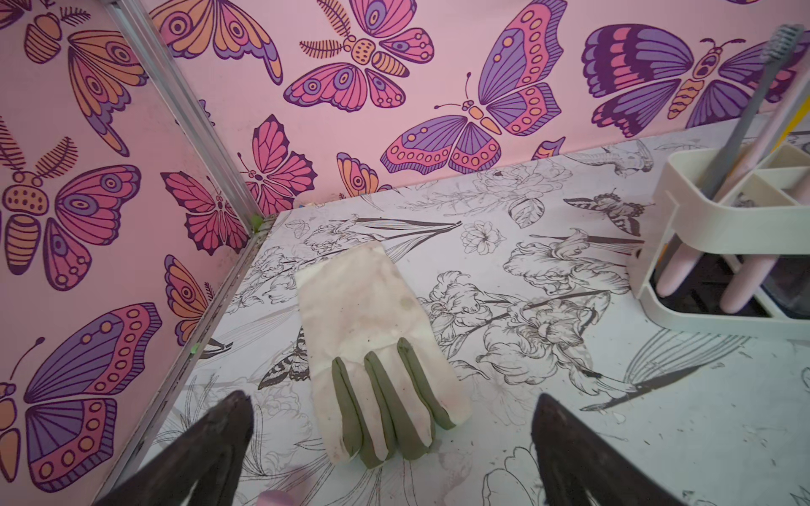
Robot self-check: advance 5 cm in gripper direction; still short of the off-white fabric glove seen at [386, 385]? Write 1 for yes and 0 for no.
1
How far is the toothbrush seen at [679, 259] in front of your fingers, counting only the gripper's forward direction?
13 cm
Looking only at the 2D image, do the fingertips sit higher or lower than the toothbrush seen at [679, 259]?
Lower
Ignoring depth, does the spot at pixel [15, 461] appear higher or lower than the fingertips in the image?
Lower
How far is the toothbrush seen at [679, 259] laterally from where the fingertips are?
Right: 23 cm
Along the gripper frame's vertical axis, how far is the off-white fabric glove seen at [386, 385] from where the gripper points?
Down: 12 cm
